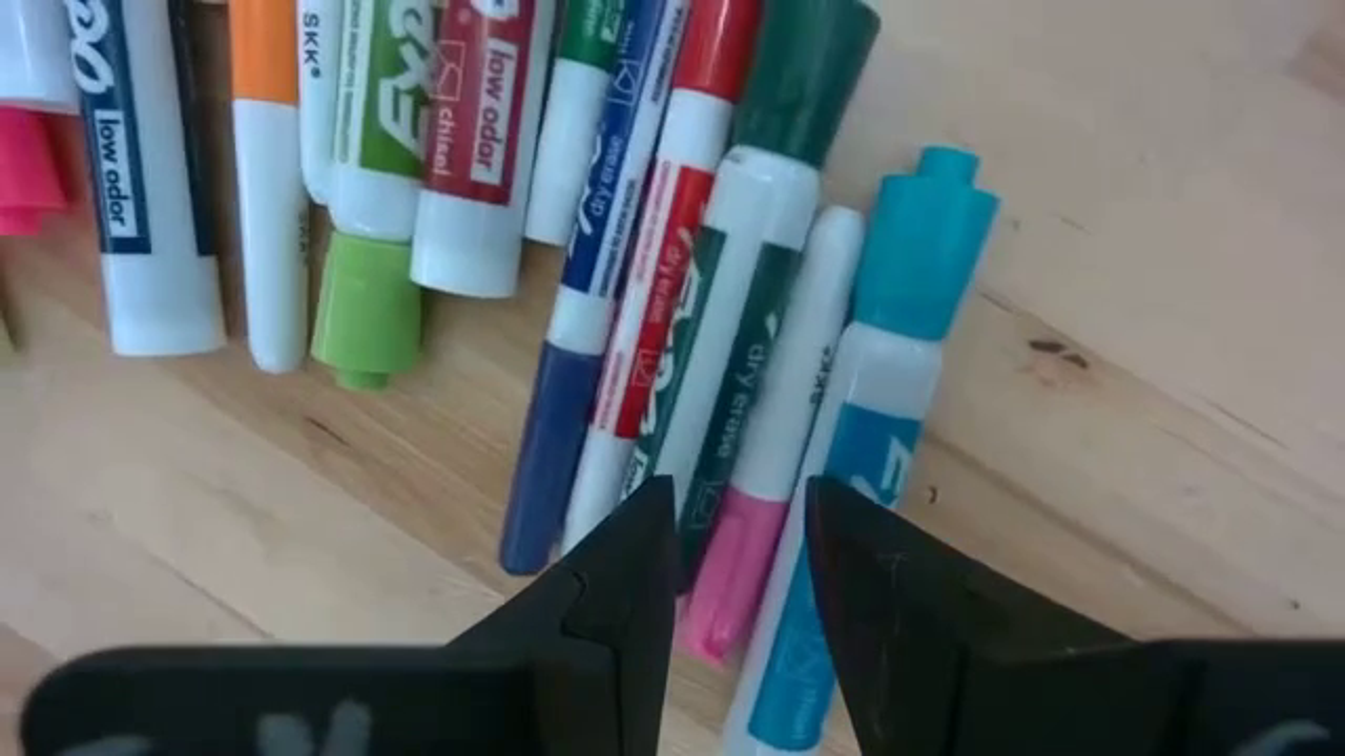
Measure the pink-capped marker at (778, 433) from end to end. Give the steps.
True span ≈ 8.4 cm
Opposite edges: (704, 660), (852, 211)
Apparent span = √((852 − 704)² + (660 − 211)²) = 473 px
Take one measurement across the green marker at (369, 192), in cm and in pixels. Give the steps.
True span ≈ 1.5 cm
Opposite edges: (333, 189), (417, 197)
Apparent span = √((417 − 333)² + (197 − 189)²) = 84 px
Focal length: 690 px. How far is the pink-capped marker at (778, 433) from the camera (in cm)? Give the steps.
Depth = focal length × true span / apparent span = 690 × 8.4 / 473 = 12.3 cm
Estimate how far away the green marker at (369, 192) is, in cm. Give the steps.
Depth = focal length × true span / apparent span = 690 × 1.5 / 84 = 12.3 cm
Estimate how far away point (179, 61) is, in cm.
12.4
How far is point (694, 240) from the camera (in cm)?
11.5
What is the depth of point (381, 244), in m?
0.120
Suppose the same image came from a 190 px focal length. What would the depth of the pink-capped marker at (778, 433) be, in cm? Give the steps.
Depth = focal length × true span / apparent span = 190 × 8.4 / 473 = 3.4 cm
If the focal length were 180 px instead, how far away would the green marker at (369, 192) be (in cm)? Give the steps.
Depth = focal length × true span / apparent span = 180 × 1.5 / 84 = 3.2 cm
